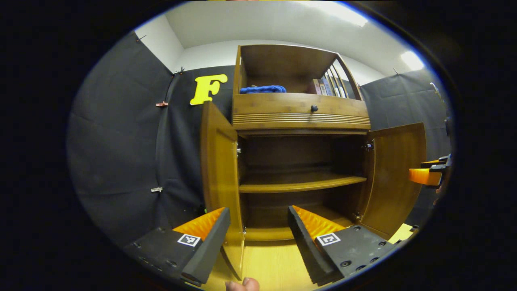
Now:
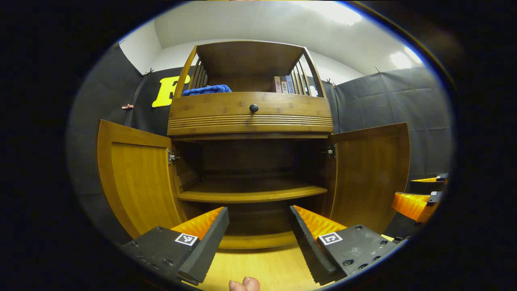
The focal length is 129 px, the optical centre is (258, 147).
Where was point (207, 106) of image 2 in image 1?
[272, 104]
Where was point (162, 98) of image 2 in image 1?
[199, 97]
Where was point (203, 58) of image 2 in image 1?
[245, 59]
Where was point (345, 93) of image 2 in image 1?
[369, 93]
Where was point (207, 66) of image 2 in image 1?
[247, 66]
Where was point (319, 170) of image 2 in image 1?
[360, 162]
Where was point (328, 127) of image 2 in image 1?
[367, 125]
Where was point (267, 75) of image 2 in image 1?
[302, 77]
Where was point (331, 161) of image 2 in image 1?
[369, 153]
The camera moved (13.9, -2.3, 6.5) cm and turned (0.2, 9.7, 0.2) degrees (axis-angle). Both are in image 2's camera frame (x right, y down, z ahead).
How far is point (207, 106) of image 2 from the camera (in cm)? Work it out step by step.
Match in image 1: (272, 104)
Lens distortion: too large to triangulate
Estimated depth ≈ 37.4 cm
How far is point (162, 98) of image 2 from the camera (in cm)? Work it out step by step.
Match in image 1: (199, 97)
Lens distortion: too large to triangulate
Estimated depth ≈ 72.4 cm
